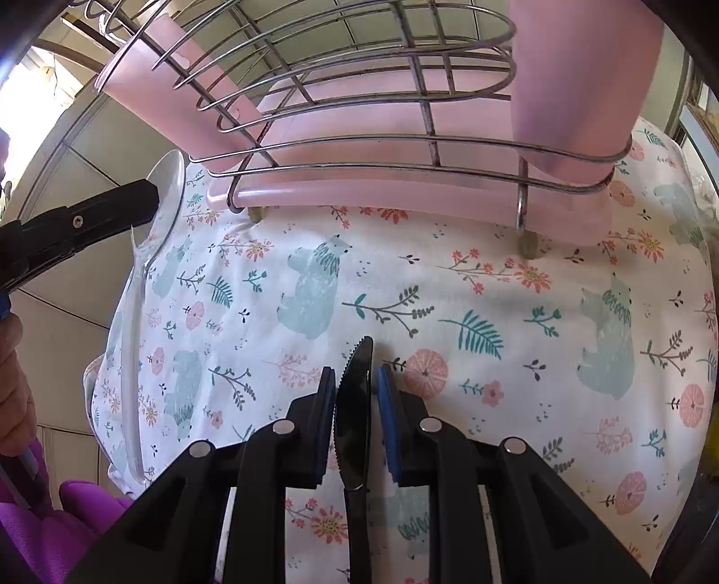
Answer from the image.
1. In this image, which is closer: the point at (509, 378) or the point at (197, 148)?
the point at (509, 378)
2. Is it more than 5 inches from the camera to the point at (178, 245)? Yes or no?
yes
3. Tell me the distance from the viewpoint to the point at (524, 296). Report lengths in inches.
4.6 inches
4. What is the distance between the point at (278, 277) and the point at (524, 296), measured point to point? Report lengths in inches.
5.4 inches
5. How long would a straight line from the point at (197, 148) to the point at (551, 179) be? Report lengths in inches.
8.0 inches
6. Compute the norm of the vector from the point at (178, 245) to the point at (402, 280). Report lengths in inches.
8.6 inches
7. In this picture, how far from the camera is the point at (278, 277)? Report lengths in inches.
6.5 inches
8. Of the point at (402, 280) and the point at (551, 179), which one is farther from the camera?
the point at (402, 280)
